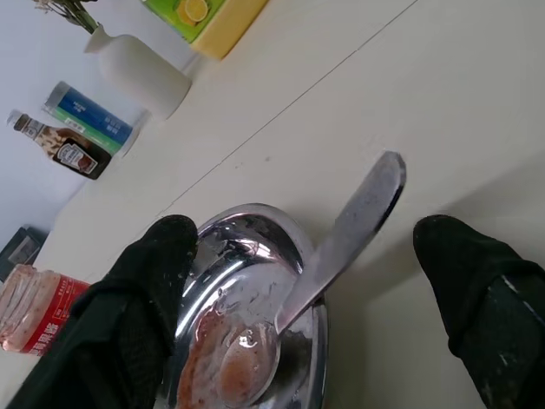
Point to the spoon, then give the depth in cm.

(x=335, y=246), 9.7 centimeters

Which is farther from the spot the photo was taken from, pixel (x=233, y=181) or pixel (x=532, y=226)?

pixel (x=233, y=181)

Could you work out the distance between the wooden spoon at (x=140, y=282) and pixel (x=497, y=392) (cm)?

not in this picture

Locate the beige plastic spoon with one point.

not visible

